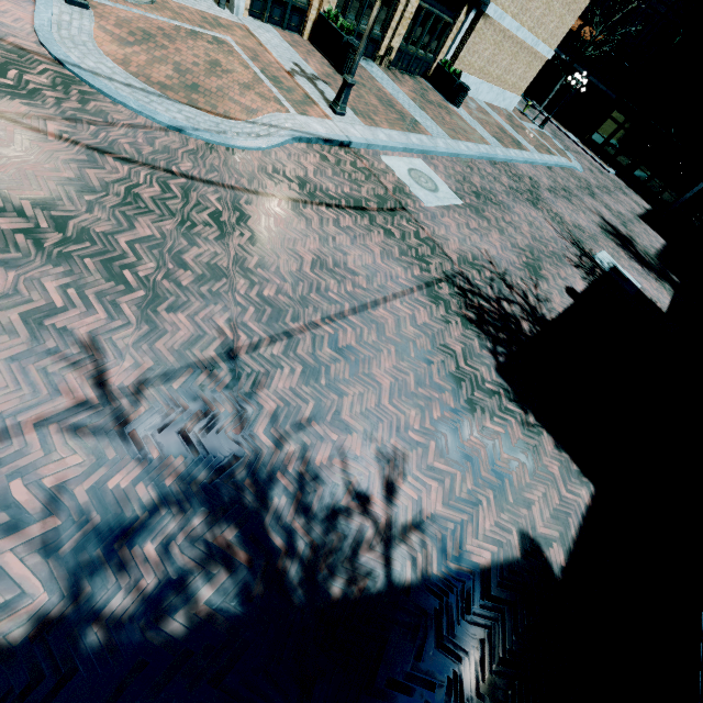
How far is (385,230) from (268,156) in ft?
9.15

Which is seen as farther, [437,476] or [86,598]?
[437,476]

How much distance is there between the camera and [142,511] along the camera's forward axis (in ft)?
10.00

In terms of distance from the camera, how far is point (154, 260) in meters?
4.54

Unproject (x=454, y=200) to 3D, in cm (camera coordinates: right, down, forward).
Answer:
(302, -443, 1032)

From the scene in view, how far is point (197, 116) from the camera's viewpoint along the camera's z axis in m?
6.69

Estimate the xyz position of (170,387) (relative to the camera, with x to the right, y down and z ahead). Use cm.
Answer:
(-192, 38, 374)

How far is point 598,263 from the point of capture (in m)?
13.5

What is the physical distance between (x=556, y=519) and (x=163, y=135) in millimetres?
8808

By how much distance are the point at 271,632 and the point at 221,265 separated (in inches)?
169

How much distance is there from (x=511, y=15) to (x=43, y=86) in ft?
70.1

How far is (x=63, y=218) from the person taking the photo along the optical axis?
429 cm

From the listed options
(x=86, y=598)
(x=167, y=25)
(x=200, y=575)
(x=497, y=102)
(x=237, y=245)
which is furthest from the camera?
(x=497, y=102)

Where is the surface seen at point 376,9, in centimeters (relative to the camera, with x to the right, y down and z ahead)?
(57, -783, 805)

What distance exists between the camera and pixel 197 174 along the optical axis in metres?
5.87

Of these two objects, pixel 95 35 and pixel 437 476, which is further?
pixel 95 35

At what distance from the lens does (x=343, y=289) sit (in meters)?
5.87

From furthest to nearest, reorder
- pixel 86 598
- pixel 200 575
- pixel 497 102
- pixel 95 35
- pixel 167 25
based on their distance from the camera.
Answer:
pixel 497 102 → pixel 167 25 → pixel 95 35 → pixel 200 575 → pixel 86 598

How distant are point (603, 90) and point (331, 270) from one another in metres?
43.2

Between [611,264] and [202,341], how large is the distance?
1620 cm

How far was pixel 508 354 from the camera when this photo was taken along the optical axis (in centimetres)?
703

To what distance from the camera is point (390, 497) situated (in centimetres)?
416
